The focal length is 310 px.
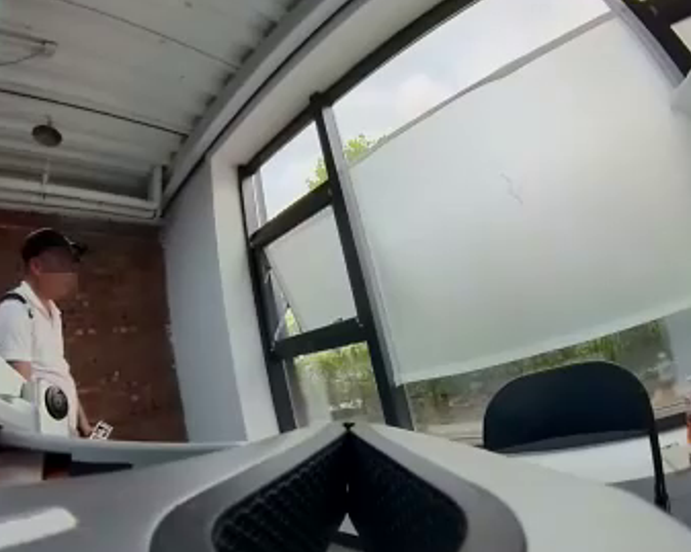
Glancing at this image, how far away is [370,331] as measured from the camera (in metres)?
1.457

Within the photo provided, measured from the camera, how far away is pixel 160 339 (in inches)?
97.32

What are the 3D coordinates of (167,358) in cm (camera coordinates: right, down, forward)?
(-155.4, 71.3, 246.1)

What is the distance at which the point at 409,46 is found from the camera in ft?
4.719

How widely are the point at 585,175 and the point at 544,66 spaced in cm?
51.1

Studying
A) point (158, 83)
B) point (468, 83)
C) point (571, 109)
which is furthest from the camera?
point (158, 83)

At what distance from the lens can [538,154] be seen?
106.4cm

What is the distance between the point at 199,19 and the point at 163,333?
2383 mm

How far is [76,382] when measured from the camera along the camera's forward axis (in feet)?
6.080

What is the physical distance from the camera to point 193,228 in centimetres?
225.5

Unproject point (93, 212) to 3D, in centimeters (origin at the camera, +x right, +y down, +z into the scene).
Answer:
(-213.2, -53.4, 219.7)

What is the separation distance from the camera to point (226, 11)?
4.440 feet

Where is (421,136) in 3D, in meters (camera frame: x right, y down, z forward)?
(0.365, -0.678, 1.406)

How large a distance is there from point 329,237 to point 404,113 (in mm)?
794

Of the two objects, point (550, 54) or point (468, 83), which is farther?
point (468, 83)

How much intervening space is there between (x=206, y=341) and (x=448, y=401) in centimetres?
163.8

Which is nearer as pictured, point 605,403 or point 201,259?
point 605,403

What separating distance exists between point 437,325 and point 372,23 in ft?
5.098

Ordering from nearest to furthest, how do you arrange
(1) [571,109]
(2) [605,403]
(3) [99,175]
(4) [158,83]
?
(2) [605,403] < (1) [571,109] < (4) [158,83] < (3) [99,175]

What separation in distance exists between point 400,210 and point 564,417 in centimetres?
111.3

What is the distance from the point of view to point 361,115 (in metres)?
1.655

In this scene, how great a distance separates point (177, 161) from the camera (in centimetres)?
232.3

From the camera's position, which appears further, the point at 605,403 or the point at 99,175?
the point at 99,175
